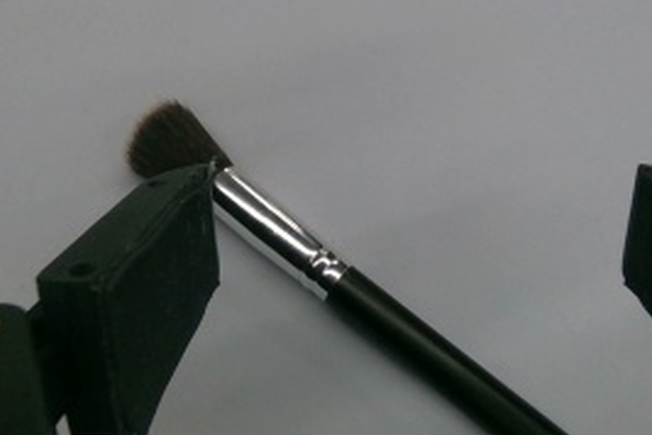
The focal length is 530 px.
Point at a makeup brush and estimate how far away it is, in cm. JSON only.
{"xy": [174, 145], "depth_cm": 15.7}
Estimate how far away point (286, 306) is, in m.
0.146
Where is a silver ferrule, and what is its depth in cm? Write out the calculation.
Pixel: (252, 216)
Opposite edges: (259, 250), (289, 215)
Apparent size = √((289 - 259)² + (250 - 215)²) = 46 px
Actual size ≈ 1.3 cm
Distance = focal length × actual size / apparent size = 530 × 1.3 / 46 = 15.0 cm
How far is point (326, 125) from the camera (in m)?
0.180
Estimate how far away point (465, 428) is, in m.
0.132
